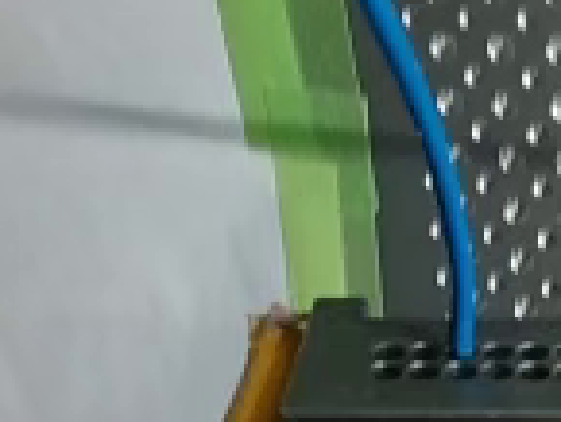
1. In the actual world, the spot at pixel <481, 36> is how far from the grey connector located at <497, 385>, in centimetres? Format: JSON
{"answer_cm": 27.0}
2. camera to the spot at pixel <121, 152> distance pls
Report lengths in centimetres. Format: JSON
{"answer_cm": 47.3}
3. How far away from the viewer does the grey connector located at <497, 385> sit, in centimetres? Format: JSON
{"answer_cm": 11.2}
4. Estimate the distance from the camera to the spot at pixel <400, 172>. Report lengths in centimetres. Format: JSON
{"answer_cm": 40.9}
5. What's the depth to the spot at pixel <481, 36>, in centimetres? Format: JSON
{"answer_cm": 36.9}
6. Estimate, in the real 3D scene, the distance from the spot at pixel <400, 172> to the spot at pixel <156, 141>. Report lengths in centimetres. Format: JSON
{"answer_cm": 10.3}
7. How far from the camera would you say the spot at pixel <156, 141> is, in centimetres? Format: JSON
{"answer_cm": 46.0}
